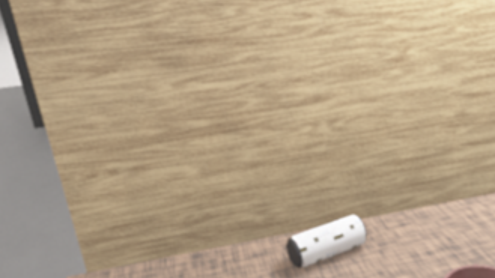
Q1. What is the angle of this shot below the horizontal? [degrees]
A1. 21°

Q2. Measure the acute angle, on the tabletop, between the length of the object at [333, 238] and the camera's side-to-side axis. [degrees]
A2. 24°

